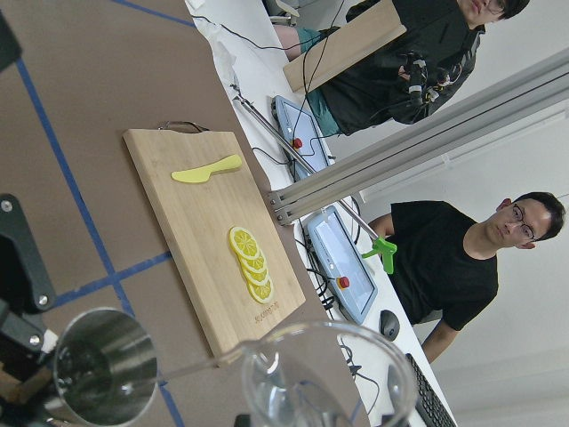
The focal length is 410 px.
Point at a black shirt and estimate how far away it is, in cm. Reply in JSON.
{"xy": [436, 276], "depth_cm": 165.5}
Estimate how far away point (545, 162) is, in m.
2.230
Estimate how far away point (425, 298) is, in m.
1.705
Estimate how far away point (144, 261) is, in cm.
49.5
